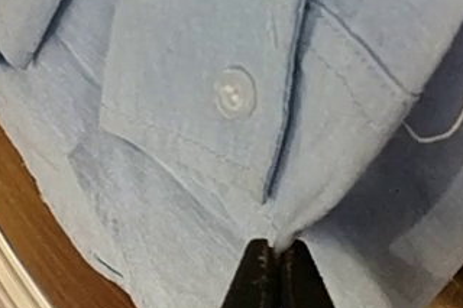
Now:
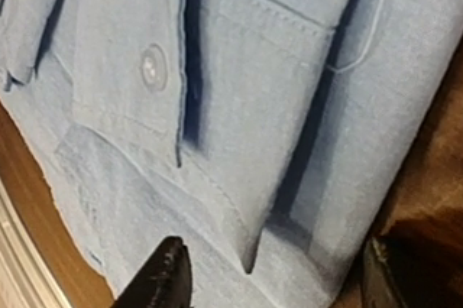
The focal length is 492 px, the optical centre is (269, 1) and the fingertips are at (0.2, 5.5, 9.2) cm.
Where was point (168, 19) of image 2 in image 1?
[272, 45]
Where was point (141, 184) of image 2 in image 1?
[185, 200]
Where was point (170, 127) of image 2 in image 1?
[256, 162]
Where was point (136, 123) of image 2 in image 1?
[198, 146]
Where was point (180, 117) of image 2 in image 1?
[274, 154]
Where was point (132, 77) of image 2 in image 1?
[197, 95]
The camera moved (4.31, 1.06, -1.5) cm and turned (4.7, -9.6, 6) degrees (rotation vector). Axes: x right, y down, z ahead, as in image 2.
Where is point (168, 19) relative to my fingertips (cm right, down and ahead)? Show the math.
Same point in image 1: (272, 45)
Lens distortion: small
Corrected for the turn = (272, 45) rotated by (-4.7, 9.6, -6) degrees = (363, 82)
Parallax in x = 363 - 168 = 195 px
Pixels from centre = 363 - 269 = 94 px
Depth = (focal length * move right - pixels from centre * move ahead) / parallax = (492 * 4.31 - 94 * (-1.5)) / 195 = (2120.52 - (-141)) / 195 = 2261.52 / 195 = 11.6 cm
Right of the camera = (x - centre x) * depth / focal length = (168 - 269) * 11.6 / 492 = -2.4 cm
Down from the camera = (y - centre y) * depth / focal length = (19 - 1) * 11.6 / 492 = 0.4 cm
From the fingertips = (right, down, depth) - fingertips = (-2.4, 0.4, 11.6) - (0.2, 5.5, 9.2) = (-2.6, -5.1, 2.4) cm
If I closed now, would that point be between the fingertips? no
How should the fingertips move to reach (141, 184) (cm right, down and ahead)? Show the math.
Same point in image 1: (185, 200)
Lens distortion: large, but it mostly cancels out here
Corrected for the turn = (185, 200) rotated by (-4.7, 9.6, -6) degrees = (290, 250)
Parallax in x = 290 - 141 = 149 px
Pixels from centre = 290 - 269 = 21 px
Depth = (focal length * move right - pixels from centre * move ahead) / parallax = (492 * 4.31 - 21 * (-1.5)) / 149 = (2120.52 - (-31.5)) / 149 = 2152.02 / 149 = 14.4 cm
Right of the camera ~ -4.0 cm
Down from the camera ~ 5.8 cm
From the fingertips = (right, down, depth) - fingertips = (-4.0, 5.8, 14.4) - (0.2, 5.5, 9.2) = (-4.2, 0.3, 5.2) cm
If I closed now, would that point be between the fingertips? no
